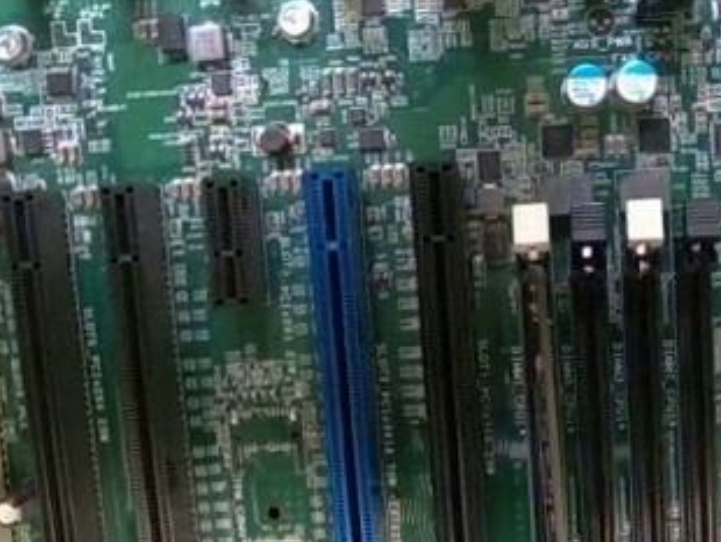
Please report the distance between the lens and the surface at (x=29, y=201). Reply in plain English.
Seen from the camera, the surface at (x=29, y=201) lies at a depth of 19.1 cm.

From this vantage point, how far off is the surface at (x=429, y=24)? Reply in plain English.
From the viewpoint of this photo, the surface at (x=429, y=24) is 18.1 cm away.

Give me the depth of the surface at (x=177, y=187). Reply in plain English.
The distance between the camera and the surface at (x=177, y=187) comes out to 19.3 cm.

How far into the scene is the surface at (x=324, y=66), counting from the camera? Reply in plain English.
The surface at (x=324, y=66) has a depth from the camera of 18.6 cm.

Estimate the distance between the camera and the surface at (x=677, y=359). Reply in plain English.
The estimated depth of the surface at (x=677, y=359) from the camera is 17.2 cm.

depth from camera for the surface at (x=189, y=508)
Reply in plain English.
From the viewpoint of this photo, the surface at (x=189, y=508) is 19.5 cm away.

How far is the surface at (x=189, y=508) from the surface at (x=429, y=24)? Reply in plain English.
Measured in 3D, the distance from the surface at (x=189, y=508) to the surface at (x=429, y=24) is 11.0 cm.

